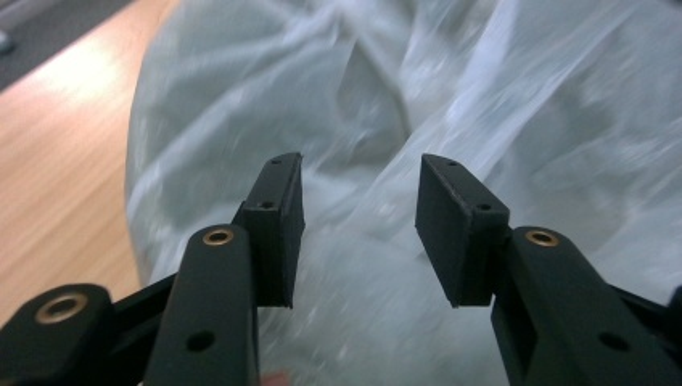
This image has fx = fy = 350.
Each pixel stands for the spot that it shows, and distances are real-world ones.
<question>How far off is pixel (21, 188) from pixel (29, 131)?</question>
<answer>Approx. 2.6 in.</answer>
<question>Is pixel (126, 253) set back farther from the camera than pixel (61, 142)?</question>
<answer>No.</answer>
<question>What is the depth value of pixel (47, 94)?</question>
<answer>Approx. 14.0 in.</answer>
